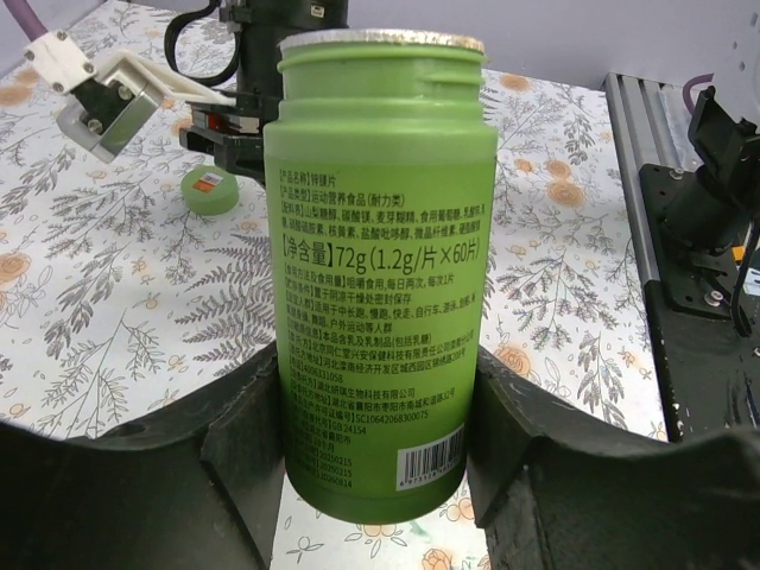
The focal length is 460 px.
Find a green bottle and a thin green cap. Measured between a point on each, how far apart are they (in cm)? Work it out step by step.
Green bottle: pixel (381, 145), depth ≈ 7.8 cm
Thin green cap: pixel (209, 189), depth ≈ 41.6 cm
Offset across the image ≈ 16.9 cm
Depth offset = 41.6 - 7.8 = 33.8 cm
Total distance = √(offset across the image² + depth offset²) = √(16.9² + 33.8²) = 37.8 cm
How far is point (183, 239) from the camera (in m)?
0.402
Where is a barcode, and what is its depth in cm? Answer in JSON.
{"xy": [423, 463], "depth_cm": 10.3}
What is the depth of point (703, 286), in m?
0.408
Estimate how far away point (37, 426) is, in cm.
29.7
